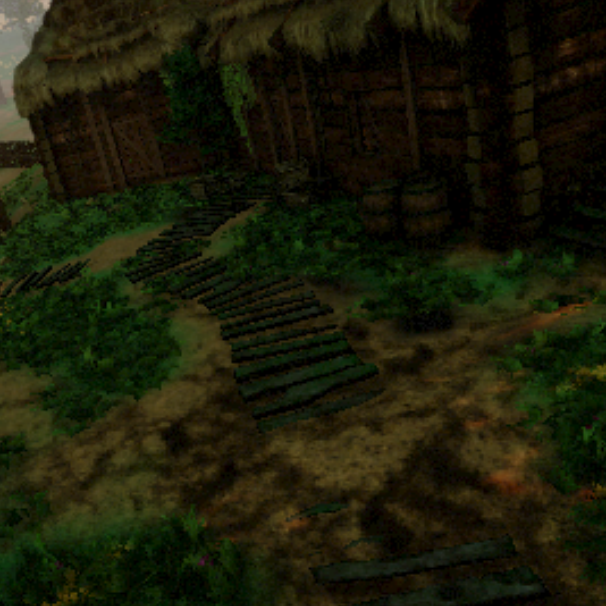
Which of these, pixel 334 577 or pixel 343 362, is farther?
pixel 343 362

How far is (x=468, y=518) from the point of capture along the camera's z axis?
19.4 ft

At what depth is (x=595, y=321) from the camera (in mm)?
8431

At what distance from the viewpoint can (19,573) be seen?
5.87 m

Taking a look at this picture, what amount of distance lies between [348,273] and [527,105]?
10.8 ft

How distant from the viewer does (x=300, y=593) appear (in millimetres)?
5338

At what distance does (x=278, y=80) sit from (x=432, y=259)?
758 cm

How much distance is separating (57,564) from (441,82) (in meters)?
9.46

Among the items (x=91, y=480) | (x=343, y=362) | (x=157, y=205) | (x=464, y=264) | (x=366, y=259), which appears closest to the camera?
(x=91, y=480)

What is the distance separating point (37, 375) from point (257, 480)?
5.16 m

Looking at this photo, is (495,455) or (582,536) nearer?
(582,536)

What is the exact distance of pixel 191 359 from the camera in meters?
9.99

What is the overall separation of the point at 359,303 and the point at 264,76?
9.75 metres

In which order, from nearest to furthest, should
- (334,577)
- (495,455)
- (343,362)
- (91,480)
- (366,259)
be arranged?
(334,577), (495,455), (91,480), (343,362), (366,259)

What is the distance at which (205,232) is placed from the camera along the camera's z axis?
1592 cm

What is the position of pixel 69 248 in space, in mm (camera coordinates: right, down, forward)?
(-6400, -1475, 19146)

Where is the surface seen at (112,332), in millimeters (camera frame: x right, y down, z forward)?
(-3071, 485, 11283)

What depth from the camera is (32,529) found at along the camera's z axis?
6.77 m

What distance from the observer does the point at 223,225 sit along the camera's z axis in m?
16.3

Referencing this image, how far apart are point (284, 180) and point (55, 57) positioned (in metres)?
10.4

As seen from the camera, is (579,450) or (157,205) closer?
(579,450)

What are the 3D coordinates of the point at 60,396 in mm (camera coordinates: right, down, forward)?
(-3381, 1302, 9592)

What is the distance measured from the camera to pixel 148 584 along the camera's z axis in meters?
5.54
